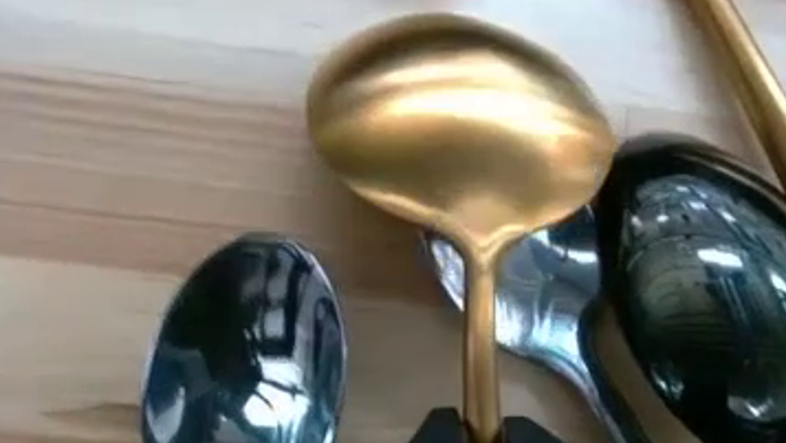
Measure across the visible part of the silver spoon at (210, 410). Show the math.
True size ≈ 2.9 cm
Edges: (141, 400), (335, 430)
Size in pixels = sqrt((335 - 141)^2 + (430 - 400)^2) = 196 px
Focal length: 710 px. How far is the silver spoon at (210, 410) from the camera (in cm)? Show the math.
Depth = focal length * true size / size in pixels = 710 * 2.9 / 196 = 10.5 cm
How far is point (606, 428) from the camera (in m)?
0.114
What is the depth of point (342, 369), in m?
0.110
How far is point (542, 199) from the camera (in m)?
0.113
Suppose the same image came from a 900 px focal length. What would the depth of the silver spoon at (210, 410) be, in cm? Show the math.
Depth = focal length * true size / size in pixels = 900 * 2.9 / 196 = 13.3 cm
